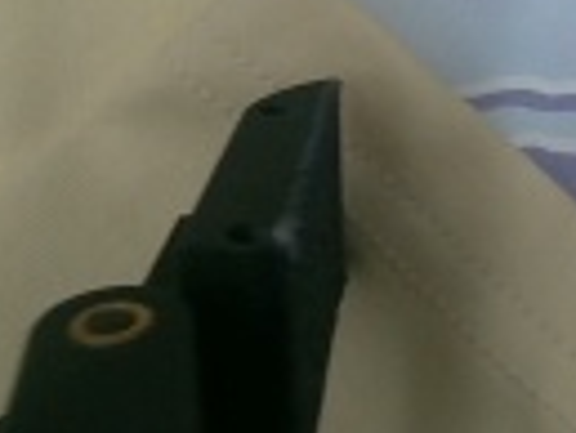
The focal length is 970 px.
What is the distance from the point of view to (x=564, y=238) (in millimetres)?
109

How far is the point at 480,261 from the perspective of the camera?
11.1cm

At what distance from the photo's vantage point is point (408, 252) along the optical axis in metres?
0.110

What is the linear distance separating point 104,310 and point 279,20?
56mm

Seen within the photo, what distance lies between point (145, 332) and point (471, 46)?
0.061 m

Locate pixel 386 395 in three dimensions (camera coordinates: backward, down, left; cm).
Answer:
(-11.2, 2.0, -1.1)

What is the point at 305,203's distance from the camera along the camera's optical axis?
7.9 cm

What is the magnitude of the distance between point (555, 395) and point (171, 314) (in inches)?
2.19

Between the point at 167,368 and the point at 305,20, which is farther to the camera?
the point at 305,20

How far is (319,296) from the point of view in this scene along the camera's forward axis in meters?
0.084

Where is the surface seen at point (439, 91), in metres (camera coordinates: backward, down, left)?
(-0.113, -0.015, -0.018)

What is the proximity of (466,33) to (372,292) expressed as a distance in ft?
0.106

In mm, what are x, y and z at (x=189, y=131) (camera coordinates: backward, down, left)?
(-104, -9, 10)

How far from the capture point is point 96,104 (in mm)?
121

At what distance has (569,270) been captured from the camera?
10.9 centimetres

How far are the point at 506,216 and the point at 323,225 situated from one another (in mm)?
33

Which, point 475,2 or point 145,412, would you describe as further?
point 475,2

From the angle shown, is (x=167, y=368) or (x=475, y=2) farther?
(x=475, y=2)

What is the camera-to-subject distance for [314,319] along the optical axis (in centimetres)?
8.1

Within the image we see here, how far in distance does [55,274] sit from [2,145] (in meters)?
0.027

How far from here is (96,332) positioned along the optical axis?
70 mm
